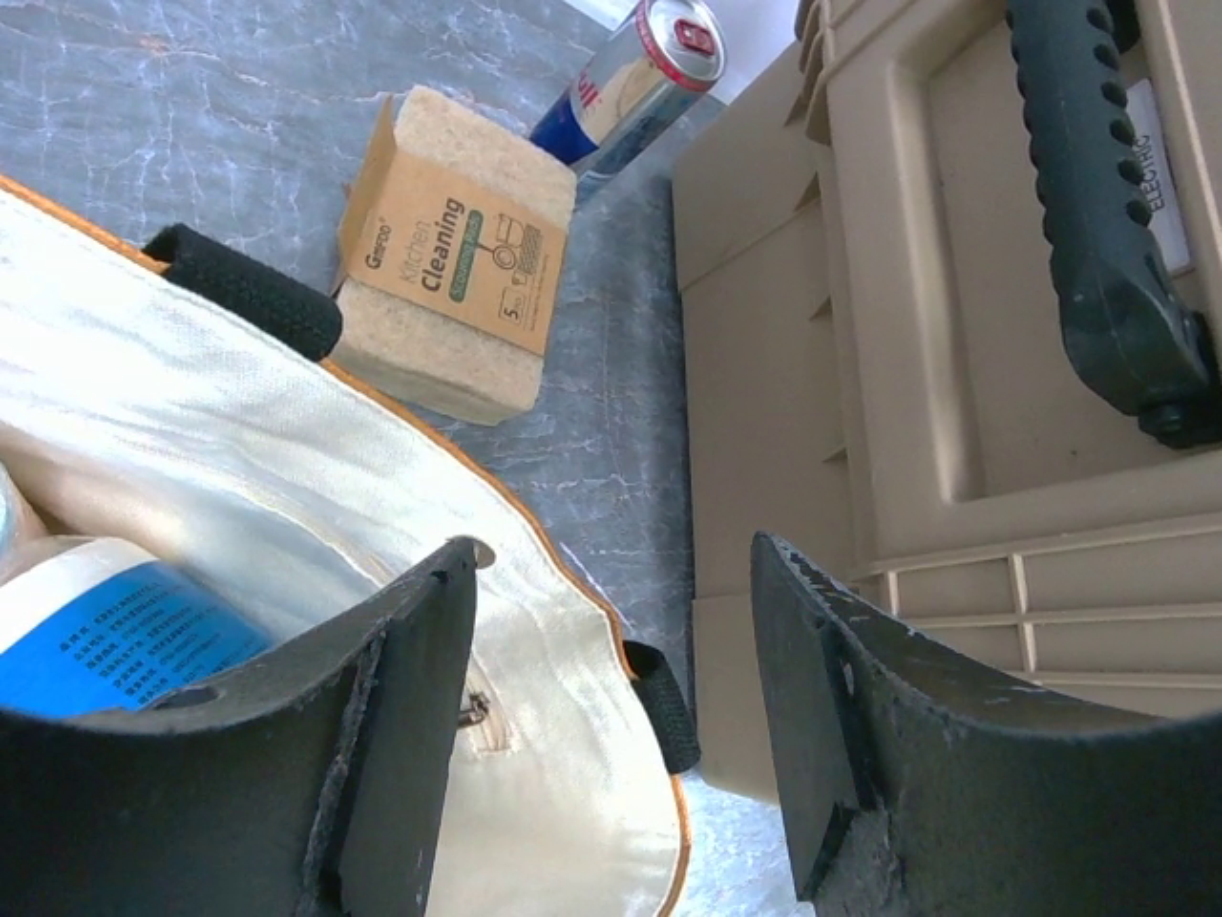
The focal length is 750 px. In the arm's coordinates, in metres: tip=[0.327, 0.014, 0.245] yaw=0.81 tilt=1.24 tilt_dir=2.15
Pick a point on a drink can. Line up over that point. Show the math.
Drink can: at (659, 62)
Where the gripper would land: (332, 635)
Offset right in the image ≈ 0.091 m
Offset up in the image ≈ 0.262 m
Image right, in the arm's axes = (cos(yaw), sin(yaw)) = (cos(0.81), sin(0.81)) = (0.689, 0.724)
Image up, in the arm's axes = (-sin(yaw), cos(yaw)) = (-0.724, 0.689)
Move = offset right × image right + offset up × image up = 0.091 × (0.689, 0.724) + 0.262 × (-0.724, 0.689) = (-0.127, 0.246) m
Target = tip + move = (0.327, 0.014) + (-0.127, 0.246) = (0.200, 0.260) m
Length of the move = √((-0.127)² + 0.246²) = 0.277 m
Lined up already (within 0.02 m)? 0.277 ≥ 0.02, so no
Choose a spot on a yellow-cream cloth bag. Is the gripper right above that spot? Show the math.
Yellow-cream cloth bag: at (167, 428)
Where the gripper would land: (332, 635)
Offset right in the image ≈ -0.079 m
Offset up in the image ≈ 0.028 m
Image right, in the arm's axes = (cos(yaw), sin(yaw)) = (cos(0.81), sin(0.81)) = (0.689, 0.724)
Image up, in the arm's axes = (-sin(yaw), cos(yaw)) = (-0.724, 0.689)
Move = offset right × image right + offset up × image up = -0.079 × (0.689, 0.724) + 0.028 × (-0.724, 0.689) = (-0.075, -0.038) m
Target = tip + move = (0.327, 0.014) + (-0.075, -0.038) = (0.252, -0.024) m
Length of the move = √((-0.075)² + (-0.038)²) = 0.084 m
Lined up (within 0.02 m)? 0.084 ≥ 0.02, so no
